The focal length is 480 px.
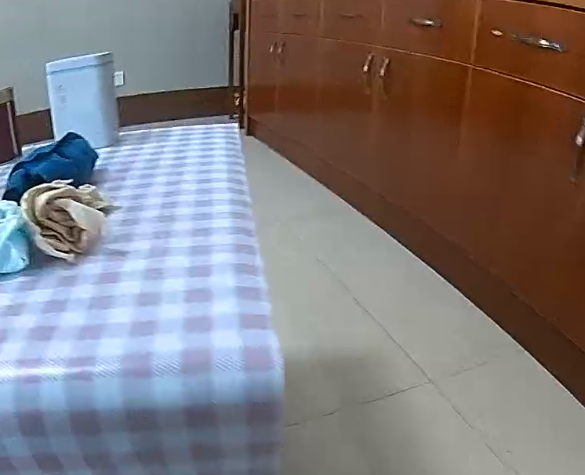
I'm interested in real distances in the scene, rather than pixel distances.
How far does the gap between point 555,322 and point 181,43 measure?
2.470 metres

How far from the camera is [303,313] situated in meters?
1.042

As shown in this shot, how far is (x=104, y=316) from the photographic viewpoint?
0.814 ft

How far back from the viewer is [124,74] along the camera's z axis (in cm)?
256.7

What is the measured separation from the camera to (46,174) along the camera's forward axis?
0.392 metres

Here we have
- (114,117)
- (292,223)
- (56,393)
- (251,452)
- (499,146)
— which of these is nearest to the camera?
(56,393)

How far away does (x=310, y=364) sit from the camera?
88.8 cm

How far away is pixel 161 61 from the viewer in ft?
8.582

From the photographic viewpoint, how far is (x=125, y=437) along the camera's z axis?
0.691 feet

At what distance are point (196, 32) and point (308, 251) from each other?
190.0cm

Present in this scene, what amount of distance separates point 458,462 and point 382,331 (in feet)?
1.173

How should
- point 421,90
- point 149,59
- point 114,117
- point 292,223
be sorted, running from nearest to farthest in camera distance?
point 114,117 → point 421,90 → point 292,223 → point 149,59

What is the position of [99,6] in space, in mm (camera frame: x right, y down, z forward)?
(-1034, -1345, 2323)

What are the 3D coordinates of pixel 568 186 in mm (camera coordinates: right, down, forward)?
(519, -122, 806)

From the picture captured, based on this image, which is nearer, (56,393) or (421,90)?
(56,393)

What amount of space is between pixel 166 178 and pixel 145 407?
0.289m

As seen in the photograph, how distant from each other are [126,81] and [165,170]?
95.37 inches

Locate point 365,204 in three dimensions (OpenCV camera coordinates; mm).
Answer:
(232, -110, 1525)

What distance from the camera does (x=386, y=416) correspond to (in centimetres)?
77.3

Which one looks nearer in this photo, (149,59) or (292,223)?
(292,223)

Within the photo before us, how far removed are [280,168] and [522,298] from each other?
1.207 meters

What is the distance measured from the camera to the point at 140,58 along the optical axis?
8.398ft

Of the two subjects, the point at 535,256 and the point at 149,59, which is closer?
the point at 535,256
